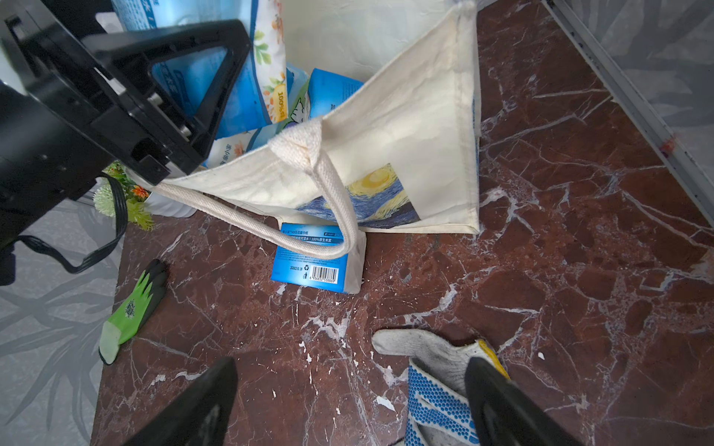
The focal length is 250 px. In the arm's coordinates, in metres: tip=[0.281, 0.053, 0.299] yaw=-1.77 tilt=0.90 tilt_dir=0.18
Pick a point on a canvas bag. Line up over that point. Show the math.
Canvas bag: pixel (385, 157)
Where the gripper would land: (437, 336)
Offset right in the image ≈ -0.002 m
Offset up in the image ≈ 0.132 m
Image right, in the arm's axes = (cos(yaw), sin(yaw)) = (cos(-1.77), sin(-1.77)) = (-0.198, -0.980)
Image up, in the arm's axes = (-sin(yaw), cos(yaw)) = (0.980, -0.198)
Move = offset right × image right + offset up × image up = -0.002 × (-0.198, -0.980) + 0.132 × (0.980, -0.198) = (0.130, -0.024) m
Goal = tip + move = (0.281, 0.053) + (0.130, -0.024) = (0.411, 0.029) m
Length of the move = √(0.130² + (-0.024)²) = 0.132 m
Already lined up (within 0.02 m)? 0.132 ≥ 0.02, so no
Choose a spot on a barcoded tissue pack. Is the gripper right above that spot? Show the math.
Barcoded tissue pack: pixel (335, 274)
Where the gripper would land: (437, 336)
Offset right in the image ≈ -0.120 m
Offset up in the image ≈ 0.074 m
Image right, in the arm's axes = (cos(yaw), sin(yaw)) = (cos(-1.77), sin(-1.77)) = (-0.198, -0.980)
Image up, in the arm's axes = (-sin(yaw), cos(yaw)) = (0.980, -0.198)
Move = offset right × image right + offset up × image up = -0.120 × (-0.198, -0.980) + 0.074 × (0.980, -0.198) = (0.096, 0.103) m
Goal = tip + move = (0.281, 0.053) + (0.096, 0.103) = (0.377, 0.156) m
Length of the move = √(0.096² + 0.103²) = 0.141 m
Lined up (within 0.02 m)? 0.141 ≥ 0.02, so no
